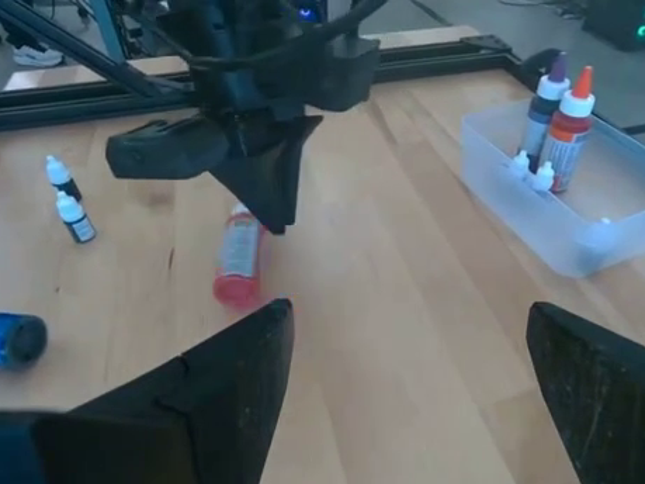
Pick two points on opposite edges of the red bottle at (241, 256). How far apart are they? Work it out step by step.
Physical span ≈ 2.9 cm
Opposite edges: (219, 255), (257, 257)
Span in pixels = sqrt((257 - 219)^2 + (257 - 255)^2) = 38 px
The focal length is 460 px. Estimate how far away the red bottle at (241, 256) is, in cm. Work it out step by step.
Distance = focal length * physical span / span in pixels = 460 * 2.9 / 38 = 35.1 cm
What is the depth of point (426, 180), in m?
0.481
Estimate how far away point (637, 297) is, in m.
0.365
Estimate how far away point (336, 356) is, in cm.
32.4
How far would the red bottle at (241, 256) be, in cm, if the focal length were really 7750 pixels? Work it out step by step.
Distance = focal length * physical span / span in pixels = 7750 * 2.9 / 38 = 591.4 cm
